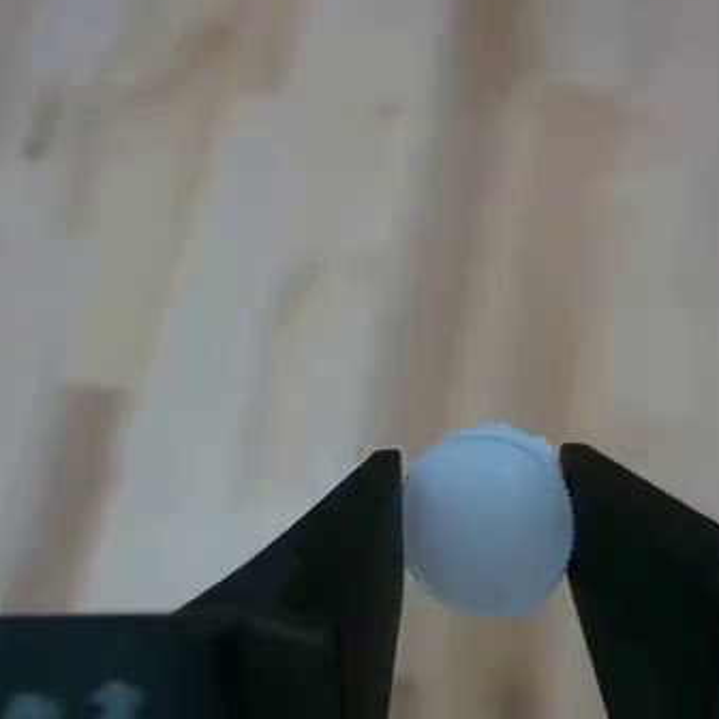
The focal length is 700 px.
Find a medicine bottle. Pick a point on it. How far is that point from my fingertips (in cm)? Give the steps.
Where the fingertips would meet: at (479, 479), depth ≈ 11.0 cm
Medicine bottle: at (488, 516), depth ≈ 9.9 cm
Ahead = object depth - fingertip depth = 9.9 - 11.0 = -1.1 cm
Right of the fingertips ≈ 0.0 cm
Down from the fingertips ≈ 0.3 cm
Distance = √(ahead² + right² + down²) = √((-1.1)² + 0.0² + 0.3²) = 1.1 cm
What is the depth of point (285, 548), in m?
0.07
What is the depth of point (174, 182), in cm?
30.6
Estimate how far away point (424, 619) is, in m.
0.25
